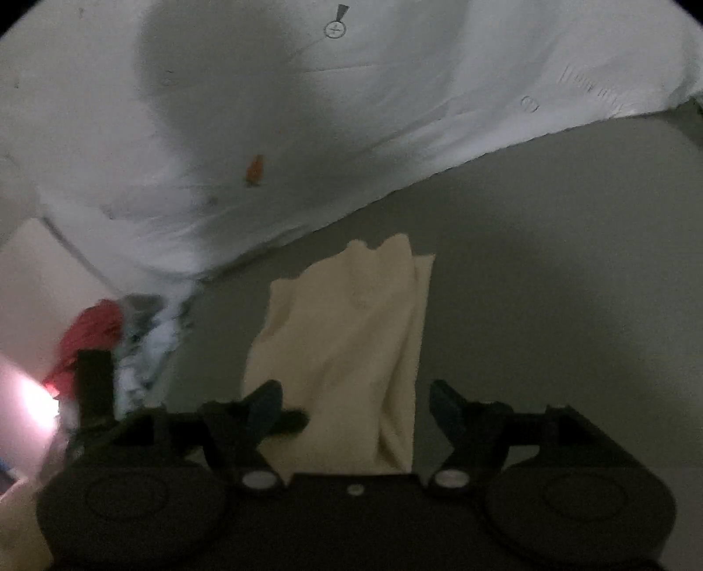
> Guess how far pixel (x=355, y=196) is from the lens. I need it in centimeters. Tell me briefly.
The camera sees pixel (x=355, y=196) at a depth of 55.7 centimetres.
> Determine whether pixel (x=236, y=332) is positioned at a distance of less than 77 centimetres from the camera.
Yep
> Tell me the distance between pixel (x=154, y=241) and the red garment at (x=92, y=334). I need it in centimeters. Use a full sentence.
A string stretched from pixel (x=154, y=241) to the red garment at (x=92, y=334) would measure 26.1 centimetres.
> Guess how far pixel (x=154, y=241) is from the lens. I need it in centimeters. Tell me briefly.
The z-distance from the camera to pixel (x=154, y=241) is 64.5 centimetres.
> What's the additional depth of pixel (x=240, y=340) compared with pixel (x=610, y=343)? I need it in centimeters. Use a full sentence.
In this image, pixel (x=240, y=340) is behind pixel (x=610, y=343) by roughly 29.4 centimetres.
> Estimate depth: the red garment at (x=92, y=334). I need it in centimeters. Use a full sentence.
The photo places the red garment at (x=92, y=334) at a depth of 54.7 centimetres.
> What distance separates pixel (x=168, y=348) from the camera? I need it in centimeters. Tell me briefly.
From the lens, pixel (x=168, y=348) is about 58.5 centimetres away.
